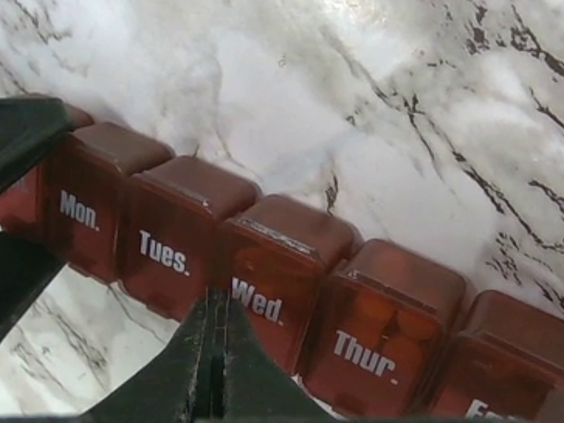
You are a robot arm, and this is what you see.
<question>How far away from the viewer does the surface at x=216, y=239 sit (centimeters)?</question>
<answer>14.6 cm</answer>
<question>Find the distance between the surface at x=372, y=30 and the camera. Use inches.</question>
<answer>5.3 in</answer>
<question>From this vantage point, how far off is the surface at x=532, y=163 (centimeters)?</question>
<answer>12.9 cm</answer>
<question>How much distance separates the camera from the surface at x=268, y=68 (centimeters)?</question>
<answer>14.9 cm</answer>
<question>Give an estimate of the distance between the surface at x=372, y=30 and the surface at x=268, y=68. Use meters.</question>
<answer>0.028 m</answer>
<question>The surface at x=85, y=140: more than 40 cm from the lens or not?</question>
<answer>No</answer>
